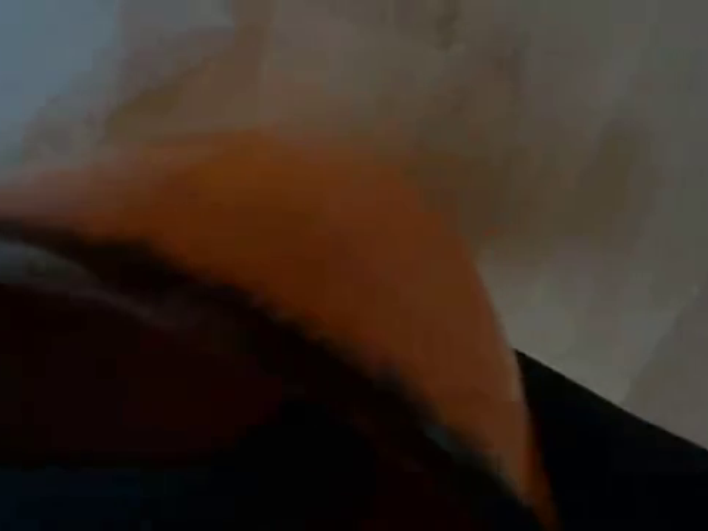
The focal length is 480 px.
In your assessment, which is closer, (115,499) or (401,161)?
(115,499)

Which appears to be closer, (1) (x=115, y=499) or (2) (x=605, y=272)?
(1) (x=115, y=499)

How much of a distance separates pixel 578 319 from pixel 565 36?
0.242 feet

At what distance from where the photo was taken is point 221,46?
11.8 cm

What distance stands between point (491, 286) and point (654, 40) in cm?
6.9

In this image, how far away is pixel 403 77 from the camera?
0.114 metres

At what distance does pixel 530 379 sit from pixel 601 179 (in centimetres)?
6.4

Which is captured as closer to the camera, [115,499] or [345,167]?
[115,499]

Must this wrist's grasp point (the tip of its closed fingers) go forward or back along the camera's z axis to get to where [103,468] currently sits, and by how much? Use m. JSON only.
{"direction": "back", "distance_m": 0.073}

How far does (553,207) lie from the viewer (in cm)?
12.0

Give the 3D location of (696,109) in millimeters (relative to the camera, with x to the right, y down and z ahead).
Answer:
(80, -36, 106)

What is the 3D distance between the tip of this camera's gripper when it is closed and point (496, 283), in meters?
0.036

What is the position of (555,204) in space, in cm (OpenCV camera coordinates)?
(5.2, -1.6, 12.0)

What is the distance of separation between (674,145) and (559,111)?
2.9cm

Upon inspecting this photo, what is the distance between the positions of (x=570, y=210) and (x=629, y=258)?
0.022 m

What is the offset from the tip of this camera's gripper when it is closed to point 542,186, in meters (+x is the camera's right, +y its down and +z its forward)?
(0.032, -0.040, 0.010)

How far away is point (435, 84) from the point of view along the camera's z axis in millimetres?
114

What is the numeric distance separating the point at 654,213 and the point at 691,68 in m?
0.034

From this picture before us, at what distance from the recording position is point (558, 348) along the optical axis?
0.136 m

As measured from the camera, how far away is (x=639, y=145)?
111 millimetres

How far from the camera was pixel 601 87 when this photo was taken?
4.24 inches

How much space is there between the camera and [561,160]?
0.116 m

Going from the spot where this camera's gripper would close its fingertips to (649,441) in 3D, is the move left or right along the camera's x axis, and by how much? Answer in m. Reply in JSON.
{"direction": "right", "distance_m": 0.022}

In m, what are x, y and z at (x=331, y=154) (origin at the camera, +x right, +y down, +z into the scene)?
(-0.006, -0.029, 0.125)

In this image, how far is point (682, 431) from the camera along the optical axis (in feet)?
0.461
